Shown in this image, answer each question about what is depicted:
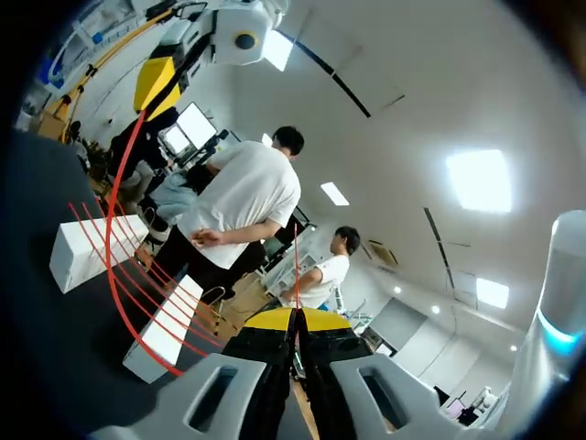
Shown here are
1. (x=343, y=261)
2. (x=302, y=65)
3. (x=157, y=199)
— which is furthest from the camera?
(x=302, y=65)

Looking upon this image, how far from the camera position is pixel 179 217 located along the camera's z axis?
1163 millimetres

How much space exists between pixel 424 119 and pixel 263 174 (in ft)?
4.71

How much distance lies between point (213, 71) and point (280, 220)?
3.32 m

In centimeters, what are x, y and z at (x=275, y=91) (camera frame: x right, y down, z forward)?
(-37.2, -216.0, 258.7)

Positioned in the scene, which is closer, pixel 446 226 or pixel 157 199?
pixel 157 199

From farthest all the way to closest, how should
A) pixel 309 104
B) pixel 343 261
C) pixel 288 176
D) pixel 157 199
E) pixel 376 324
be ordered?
pixel 376 324, pixel 309 104, pixel 343 261, pixel 157 199, pixel 288 176

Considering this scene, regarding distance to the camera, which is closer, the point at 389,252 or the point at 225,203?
the point at 225,203

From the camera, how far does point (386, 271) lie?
429.3 cm

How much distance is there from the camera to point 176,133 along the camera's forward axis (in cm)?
194.1

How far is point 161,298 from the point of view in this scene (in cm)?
39.5

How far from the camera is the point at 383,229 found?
3269 mm

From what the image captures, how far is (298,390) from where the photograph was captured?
1684 mm

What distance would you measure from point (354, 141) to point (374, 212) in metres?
1.36

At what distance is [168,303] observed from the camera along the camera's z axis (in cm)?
27.9

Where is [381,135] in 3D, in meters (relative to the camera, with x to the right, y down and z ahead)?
(0.894, -0.955, 1.780)

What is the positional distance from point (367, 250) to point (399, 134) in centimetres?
344.0

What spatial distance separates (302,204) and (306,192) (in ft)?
3.19

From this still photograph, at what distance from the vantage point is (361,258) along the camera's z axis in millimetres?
4905

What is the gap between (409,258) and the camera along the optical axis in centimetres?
311.9

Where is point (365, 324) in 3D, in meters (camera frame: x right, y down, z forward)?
(1.165, 1.731, 2.856)

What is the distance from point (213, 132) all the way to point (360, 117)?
1743mm

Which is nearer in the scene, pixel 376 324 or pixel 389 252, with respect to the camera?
pixel 389 252
